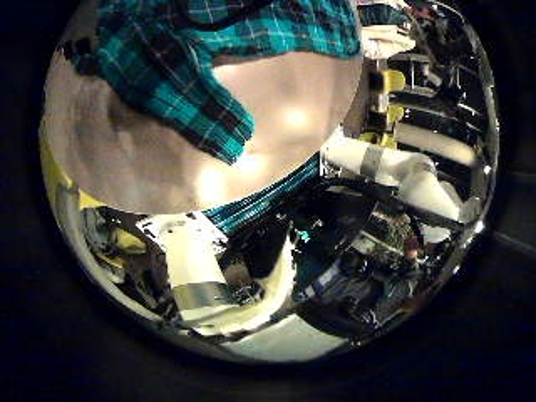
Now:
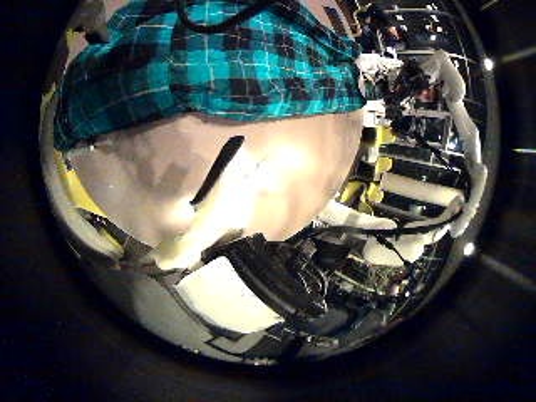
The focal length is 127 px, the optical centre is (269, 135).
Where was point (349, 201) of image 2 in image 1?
hidden
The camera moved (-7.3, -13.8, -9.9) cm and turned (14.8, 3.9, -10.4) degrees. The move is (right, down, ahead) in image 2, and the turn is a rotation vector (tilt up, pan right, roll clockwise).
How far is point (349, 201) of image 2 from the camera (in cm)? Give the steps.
In image 1: hidden, so can't triangulate
Depth ≈ 275.1 cm
